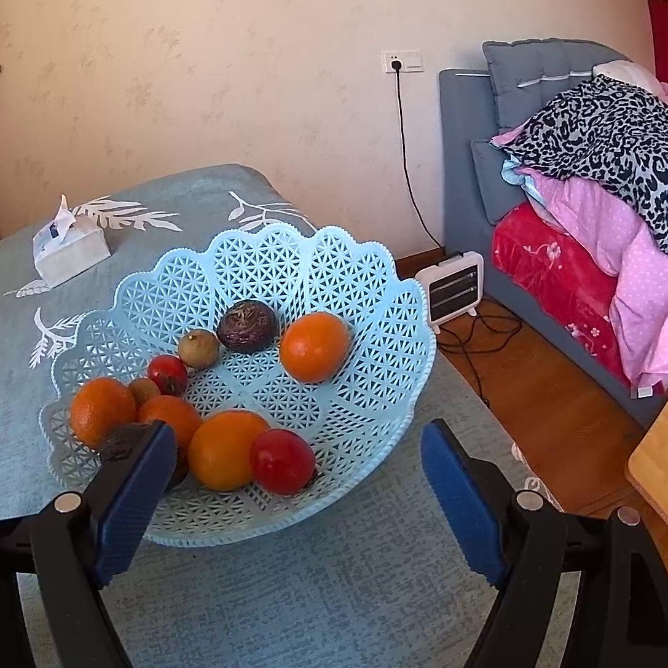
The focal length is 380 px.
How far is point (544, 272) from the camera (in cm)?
103.8
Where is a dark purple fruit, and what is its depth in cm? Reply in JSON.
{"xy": [247, 326], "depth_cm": 23.8}
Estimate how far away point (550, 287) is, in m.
1.028
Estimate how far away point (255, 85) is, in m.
1.034
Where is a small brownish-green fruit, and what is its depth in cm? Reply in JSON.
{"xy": [198, 347], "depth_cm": 23.4}
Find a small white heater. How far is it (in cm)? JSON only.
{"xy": [453, 286], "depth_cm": 125.7}
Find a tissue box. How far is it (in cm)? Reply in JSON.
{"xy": [69, 249], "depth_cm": 38.8}
